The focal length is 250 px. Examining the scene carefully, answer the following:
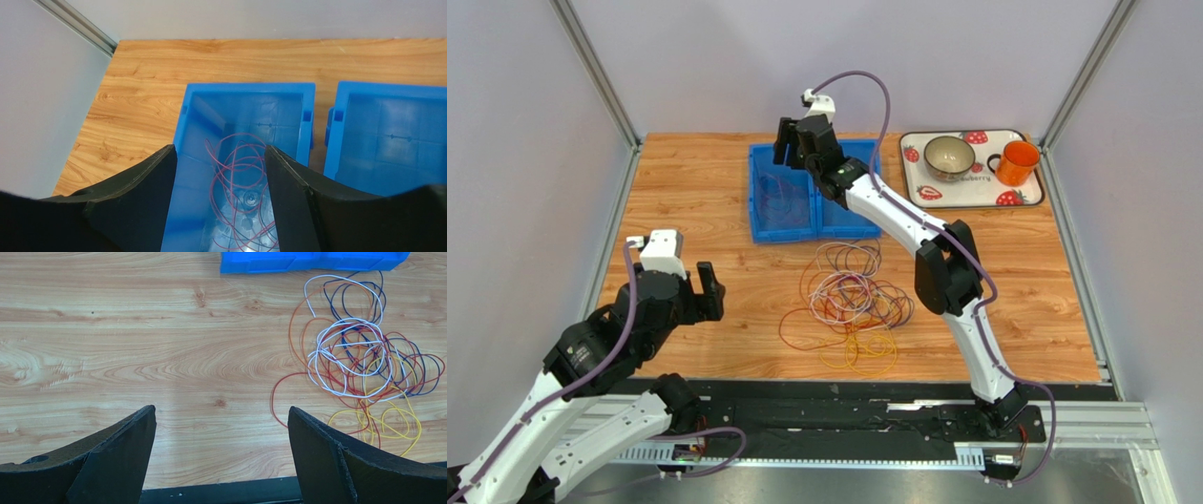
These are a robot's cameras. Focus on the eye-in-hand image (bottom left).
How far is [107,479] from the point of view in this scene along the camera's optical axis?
0.282 feet

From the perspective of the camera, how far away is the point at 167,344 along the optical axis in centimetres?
38.8

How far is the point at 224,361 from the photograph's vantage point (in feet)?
1.301

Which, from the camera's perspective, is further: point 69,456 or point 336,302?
point 336,302

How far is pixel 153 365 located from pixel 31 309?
0.193m

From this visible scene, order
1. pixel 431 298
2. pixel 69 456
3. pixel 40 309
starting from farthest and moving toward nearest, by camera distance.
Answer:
pixel 431 298
pixel 40 309
pixel 69 456

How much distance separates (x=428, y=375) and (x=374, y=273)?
209 mm

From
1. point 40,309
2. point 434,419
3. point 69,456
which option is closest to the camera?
point 69,456

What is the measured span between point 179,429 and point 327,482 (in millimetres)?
297

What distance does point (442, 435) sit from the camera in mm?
431

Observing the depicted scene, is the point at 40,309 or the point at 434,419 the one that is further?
the point at 434,419

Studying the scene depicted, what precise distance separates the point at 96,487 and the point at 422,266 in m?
0.638

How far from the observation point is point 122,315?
38.5cm

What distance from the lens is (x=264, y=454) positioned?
381 mm

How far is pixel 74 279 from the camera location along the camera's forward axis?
38.4cm

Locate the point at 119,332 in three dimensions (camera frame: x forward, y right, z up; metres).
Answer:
(0.380, -0.155, 0.068)

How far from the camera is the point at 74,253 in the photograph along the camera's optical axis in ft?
1.280

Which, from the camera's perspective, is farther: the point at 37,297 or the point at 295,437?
the point at 37,297

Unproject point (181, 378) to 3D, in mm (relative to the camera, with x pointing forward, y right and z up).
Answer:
(382, -63, -1)

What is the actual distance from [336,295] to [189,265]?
10.22 inches

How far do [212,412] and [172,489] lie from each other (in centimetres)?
12.2

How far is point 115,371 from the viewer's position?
0.370m

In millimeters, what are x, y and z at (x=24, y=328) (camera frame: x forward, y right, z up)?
(360, -286, 70)
